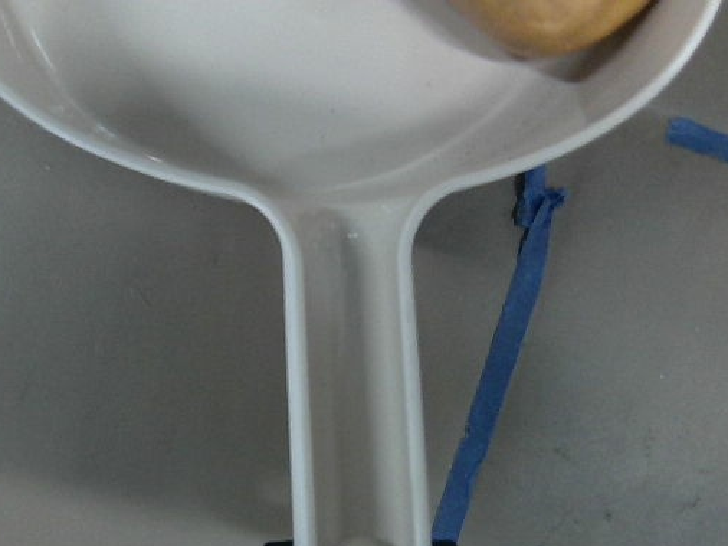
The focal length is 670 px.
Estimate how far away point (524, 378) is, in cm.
23.0
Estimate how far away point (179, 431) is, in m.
0.229
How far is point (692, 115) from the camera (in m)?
0.224
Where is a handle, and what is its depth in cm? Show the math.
Pixel: (363, 536)
Edge pixels: (291, 453), (423, 446)
Size in the image = √((423 - 291)² + (453 - 446)²) = 132 px
Real size ≈ 2.9 cm
Distance from the camera = focal length · real size / size in the image = 670 · 2.9 / 132 = 14.7 cm
